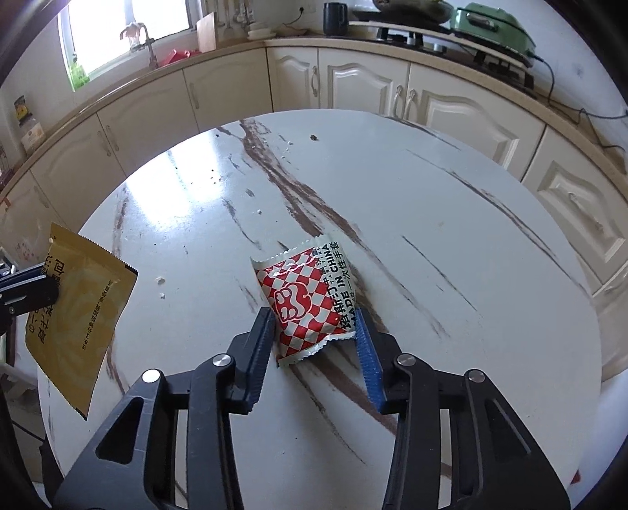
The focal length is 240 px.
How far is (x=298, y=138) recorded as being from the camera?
0.862ft

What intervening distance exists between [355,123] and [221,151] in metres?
0.176

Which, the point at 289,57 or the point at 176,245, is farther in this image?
the point at 289,57

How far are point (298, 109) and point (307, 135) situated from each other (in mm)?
962

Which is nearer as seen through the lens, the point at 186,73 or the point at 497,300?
the point at 497,300

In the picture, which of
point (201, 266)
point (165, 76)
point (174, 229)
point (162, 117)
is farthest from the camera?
point (162, 117)

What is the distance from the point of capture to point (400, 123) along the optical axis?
11.50 inches

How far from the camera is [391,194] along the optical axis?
7.75 inches

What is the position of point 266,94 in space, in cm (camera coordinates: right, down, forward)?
(-24.8, -87.0, 111.6)

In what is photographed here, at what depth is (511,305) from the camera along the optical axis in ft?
0.419

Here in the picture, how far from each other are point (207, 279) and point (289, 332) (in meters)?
0.070

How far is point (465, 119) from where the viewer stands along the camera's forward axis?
1.567ft

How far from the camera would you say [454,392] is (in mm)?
64

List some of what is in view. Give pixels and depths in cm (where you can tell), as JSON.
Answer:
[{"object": "round marble table", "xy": [432, 196], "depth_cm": 19.5}, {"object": "red-and-white checkered packet", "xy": [306, 298], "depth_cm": 12.8}, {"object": "wrapper", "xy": [79, 310]}]

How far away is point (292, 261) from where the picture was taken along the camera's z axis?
0.465ft

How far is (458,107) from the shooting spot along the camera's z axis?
0.474 m

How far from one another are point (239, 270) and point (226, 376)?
9.2cm

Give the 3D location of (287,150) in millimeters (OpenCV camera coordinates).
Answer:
(-26, -111, 246)
